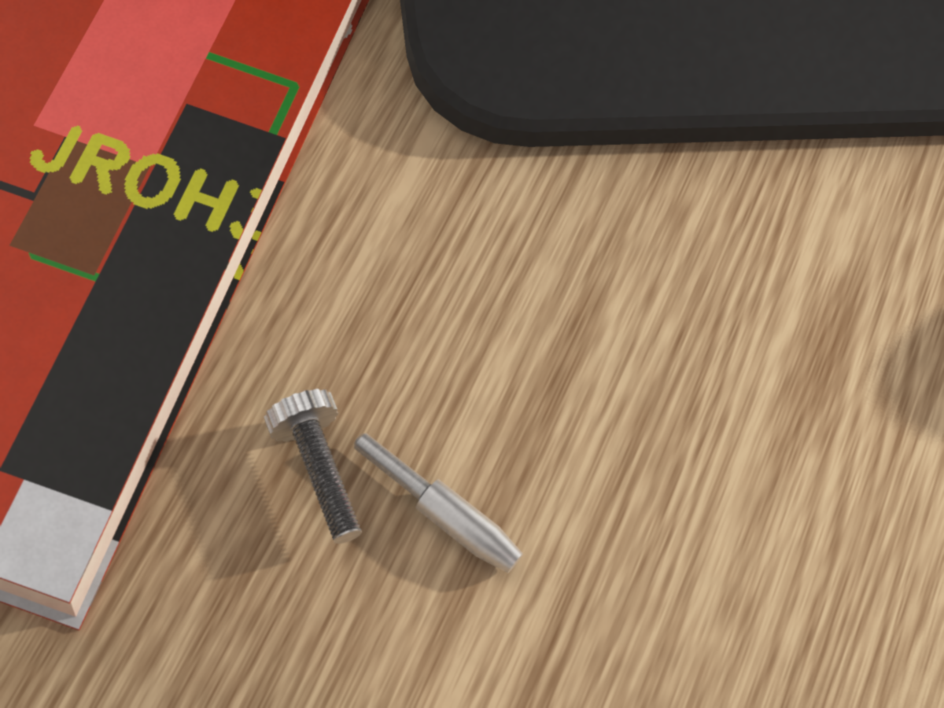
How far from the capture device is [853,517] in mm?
329

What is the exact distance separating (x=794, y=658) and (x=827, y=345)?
0.235 ft

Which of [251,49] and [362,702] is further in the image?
[251,49]

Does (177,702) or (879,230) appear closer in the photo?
(177,702)

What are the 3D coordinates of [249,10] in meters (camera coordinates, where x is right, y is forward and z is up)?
(-0.048, 0.344, 0.075)

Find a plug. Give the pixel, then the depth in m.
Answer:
(445, 508), 0.311 m

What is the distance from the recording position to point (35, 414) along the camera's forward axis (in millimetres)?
297

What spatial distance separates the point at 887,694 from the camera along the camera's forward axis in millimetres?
313

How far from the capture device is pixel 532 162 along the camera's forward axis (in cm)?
35.8

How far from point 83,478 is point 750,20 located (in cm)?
18.8

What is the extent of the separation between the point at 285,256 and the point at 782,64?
0.124m

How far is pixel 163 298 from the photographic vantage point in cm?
31.1

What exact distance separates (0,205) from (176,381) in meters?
0.050

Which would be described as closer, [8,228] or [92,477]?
[92,477]

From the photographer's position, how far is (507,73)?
355mm

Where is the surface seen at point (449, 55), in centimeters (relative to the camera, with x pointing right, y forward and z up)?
(-0.5, 35.6, 6.7)

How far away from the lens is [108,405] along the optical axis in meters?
0.300

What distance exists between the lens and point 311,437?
311 millimetres
